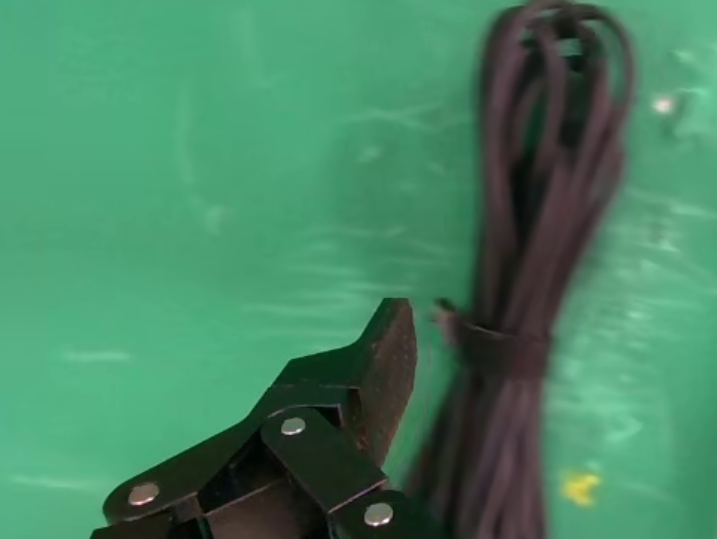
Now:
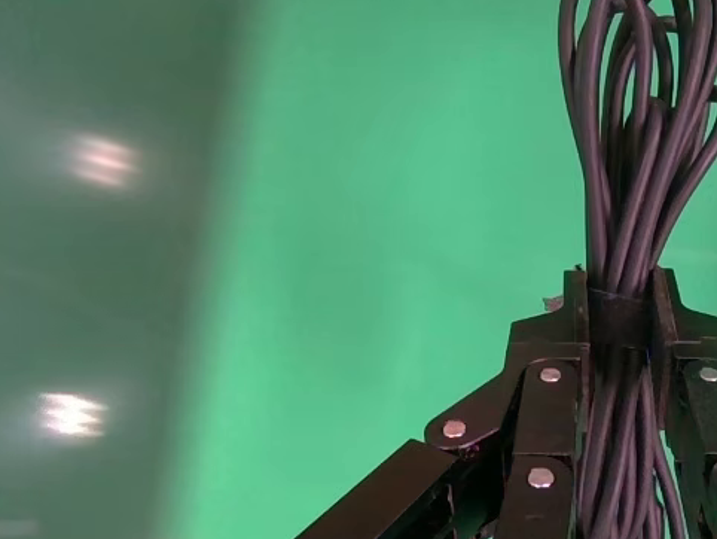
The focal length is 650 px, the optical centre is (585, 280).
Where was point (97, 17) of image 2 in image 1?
out of view
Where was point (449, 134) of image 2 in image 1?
out of view
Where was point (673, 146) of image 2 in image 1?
moved
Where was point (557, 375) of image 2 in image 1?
on the gripper
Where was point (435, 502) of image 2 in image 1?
on the gripper
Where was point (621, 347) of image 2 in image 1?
moved
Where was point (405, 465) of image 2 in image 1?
on the gripper
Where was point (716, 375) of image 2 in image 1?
on the gripper
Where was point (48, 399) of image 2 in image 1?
out of view
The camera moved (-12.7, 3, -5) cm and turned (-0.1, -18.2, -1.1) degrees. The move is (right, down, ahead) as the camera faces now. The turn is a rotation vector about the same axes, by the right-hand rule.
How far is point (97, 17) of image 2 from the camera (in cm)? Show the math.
Match in image 1: out of view, so can't triangulate
Depth by eye ≈ 34.4 cm
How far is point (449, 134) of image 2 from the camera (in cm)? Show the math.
Match in image 1: out of view, so can't triangulate
Depth by eye ≈ 29.8 cm
